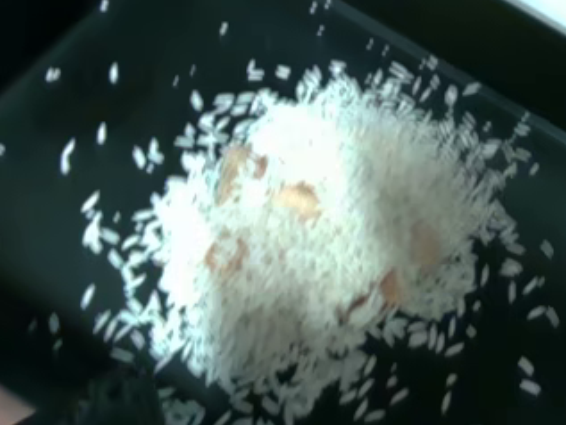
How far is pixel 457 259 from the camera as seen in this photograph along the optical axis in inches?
8.06

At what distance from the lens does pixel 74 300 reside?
20.2cm

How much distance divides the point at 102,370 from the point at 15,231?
2.18 inches

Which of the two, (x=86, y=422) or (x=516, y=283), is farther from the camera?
(x=516, y=283)

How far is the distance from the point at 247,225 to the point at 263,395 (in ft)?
0.184

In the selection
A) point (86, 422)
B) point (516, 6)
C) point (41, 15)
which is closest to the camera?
point (86, 422)

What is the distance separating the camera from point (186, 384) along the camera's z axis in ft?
0.634

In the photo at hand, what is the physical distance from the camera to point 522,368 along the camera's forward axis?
0.630 feet

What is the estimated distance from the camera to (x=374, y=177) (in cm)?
21.2

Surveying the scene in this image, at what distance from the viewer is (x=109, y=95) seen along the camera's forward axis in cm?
22.8

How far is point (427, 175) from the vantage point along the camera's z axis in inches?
8.38

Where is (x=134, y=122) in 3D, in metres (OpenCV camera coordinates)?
(-0.052, -0.033, 0.224)

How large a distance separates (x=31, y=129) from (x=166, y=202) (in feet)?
0.183

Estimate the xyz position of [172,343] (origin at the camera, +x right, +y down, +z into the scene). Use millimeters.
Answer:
(-34, 42, 197)

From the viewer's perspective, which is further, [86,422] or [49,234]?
[49,234]

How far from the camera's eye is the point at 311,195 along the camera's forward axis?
0.210 meters

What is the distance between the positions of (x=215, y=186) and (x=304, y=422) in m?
0.085

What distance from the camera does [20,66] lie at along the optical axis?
230 mm

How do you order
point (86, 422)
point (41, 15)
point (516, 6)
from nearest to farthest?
1. point (86, 422)
2. point (516, 6)
3. point (41, 15)

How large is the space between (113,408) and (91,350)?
11.0 centimetres

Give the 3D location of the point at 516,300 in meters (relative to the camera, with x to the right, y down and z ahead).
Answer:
(0.084, 0.032, 0.200)

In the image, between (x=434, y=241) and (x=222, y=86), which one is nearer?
(x=434, y=241)

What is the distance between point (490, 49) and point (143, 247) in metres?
0.147
